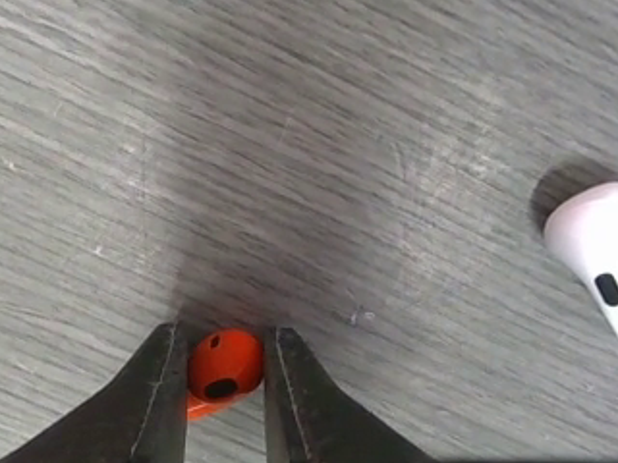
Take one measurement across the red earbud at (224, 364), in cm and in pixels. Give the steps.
Real size ≈ 1.5 cm
Edge pixels: (224, 328), (224, 408)
Size in the image = 408 − 328 = 80 px
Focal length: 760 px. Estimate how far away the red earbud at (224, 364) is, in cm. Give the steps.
Distance = focal length × real size ÷ size in the image = 760 × 1.5 ÷ 80 = 14.2 cm
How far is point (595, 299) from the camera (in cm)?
12.9
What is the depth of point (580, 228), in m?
0.126
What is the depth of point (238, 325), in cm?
14.9
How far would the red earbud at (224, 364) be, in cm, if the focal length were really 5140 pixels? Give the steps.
Distance = focal length × real size ÷ size in the image = 5140 × 1.5 ÷ 80 = 96.4 cm
